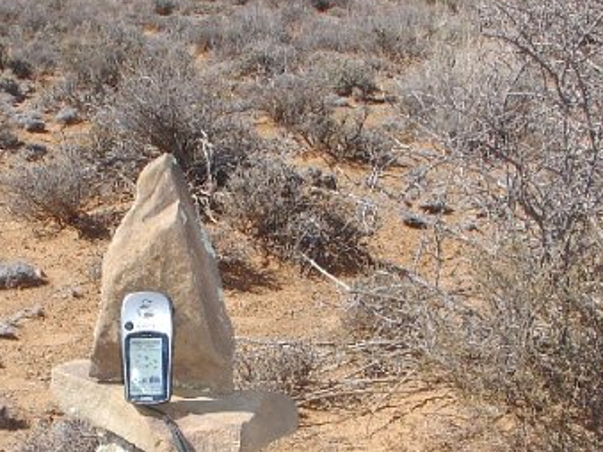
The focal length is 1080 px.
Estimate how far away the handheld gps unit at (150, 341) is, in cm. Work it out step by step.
Opposite edges: (147, 290), (147, 405)
Real size ≈ 28.5 cm
Apparent size = 405 - 290 = 115 px
Distance = focal length * real size / apparent size = 1080 * 28.5 / 115 = 267.7 cm
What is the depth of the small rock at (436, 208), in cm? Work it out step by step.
Opposite edges: (418, 209), (453, 209)
Real size ≈ 31.8 cm
Apparent size = 453 - 418 = 35 px
Distance = focal length * real size / apparent size = 1080 * 31.8 / 35 = 981.3 cm
